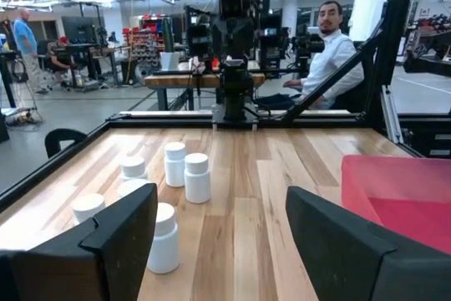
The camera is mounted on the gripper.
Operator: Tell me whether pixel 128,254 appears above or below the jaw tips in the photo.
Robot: Pixel 128,254 appears below the jaw tips in the photo.
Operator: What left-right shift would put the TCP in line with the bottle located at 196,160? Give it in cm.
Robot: Approximately 1.8 cm to the left.
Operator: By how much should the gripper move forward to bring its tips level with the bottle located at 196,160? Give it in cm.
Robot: Still 28.5 cm.
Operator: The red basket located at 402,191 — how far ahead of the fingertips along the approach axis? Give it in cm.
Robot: Around 26.4 cm to go.
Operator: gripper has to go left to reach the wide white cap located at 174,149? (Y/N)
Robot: Y.
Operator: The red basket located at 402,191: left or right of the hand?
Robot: Right, judging by the image.
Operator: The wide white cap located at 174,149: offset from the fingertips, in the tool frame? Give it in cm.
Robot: You'd move 5.6 cm to the left, 9.5 cm down and 33.4 cm forward.
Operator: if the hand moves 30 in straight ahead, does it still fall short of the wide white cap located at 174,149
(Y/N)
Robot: N.
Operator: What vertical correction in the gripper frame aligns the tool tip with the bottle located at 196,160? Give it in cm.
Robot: The TCP, moving up or down in the gripper's frame to center on the bottle located at 196,160, needs to go 9.5 cm down.
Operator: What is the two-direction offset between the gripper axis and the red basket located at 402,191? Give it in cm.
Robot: The alignment correction needed for the red basket located at 402,191 in the end effector's frame is 29.3 cm to the right and 13.8 cm down.
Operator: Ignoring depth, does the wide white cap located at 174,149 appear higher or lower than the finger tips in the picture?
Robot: In the picture, the wide white cap located at 174,149 appears higher than the finger tips.
